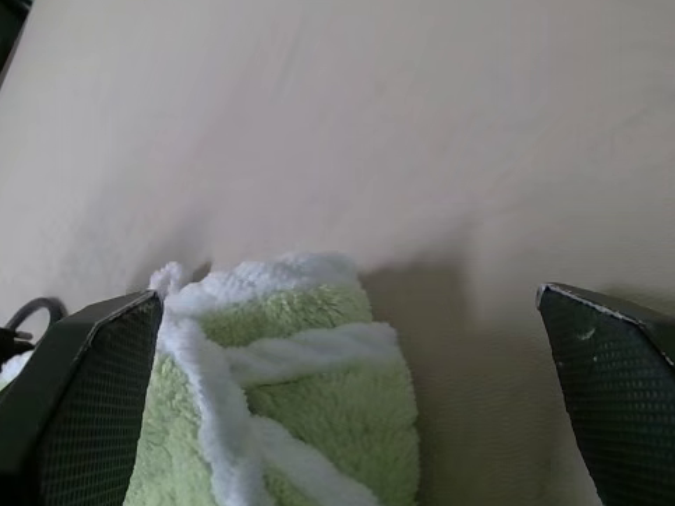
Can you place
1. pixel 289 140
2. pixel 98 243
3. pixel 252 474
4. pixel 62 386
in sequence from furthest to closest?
pixel 98 243 > pixel 289 140 > pixel 252 474 > pixel 62 386

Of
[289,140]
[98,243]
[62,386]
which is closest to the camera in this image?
[62,386]

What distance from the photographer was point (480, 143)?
0.440ft

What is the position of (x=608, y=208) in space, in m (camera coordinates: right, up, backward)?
(0.052, 0.008, -0.110)

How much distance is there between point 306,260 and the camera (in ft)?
0.420

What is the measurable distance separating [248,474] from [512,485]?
0.155 feet

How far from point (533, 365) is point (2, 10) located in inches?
35.63

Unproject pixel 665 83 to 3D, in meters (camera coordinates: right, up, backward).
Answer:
(0.063, 0.033, -0.111)

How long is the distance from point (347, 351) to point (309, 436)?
0.018 meters

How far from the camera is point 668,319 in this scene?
0.078 meters

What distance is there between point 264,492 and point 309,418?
0.017 m

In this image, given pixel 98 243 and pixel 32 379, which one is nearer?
pixel 32 379

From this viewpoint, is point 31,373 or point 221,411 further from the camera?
point 221,411

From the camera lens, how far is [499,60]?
0.455 feet

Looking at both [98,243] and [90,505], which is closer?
[90,505]

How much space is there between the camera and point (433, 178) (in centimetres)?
14.0

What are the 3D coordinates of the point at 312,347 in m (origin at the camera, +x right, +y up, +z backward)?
(-0.005, -0.019, -0.110)

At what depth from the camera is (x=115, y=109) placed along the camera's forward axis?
1.038ft

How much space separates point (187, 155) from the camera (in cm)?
23.2

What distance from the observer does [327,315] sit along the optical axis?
11.8cm

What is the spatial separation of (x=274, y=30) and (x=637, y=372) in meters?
0.188

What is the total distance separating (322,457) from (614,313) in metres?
0.052

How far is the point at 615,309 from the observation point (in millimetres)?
81
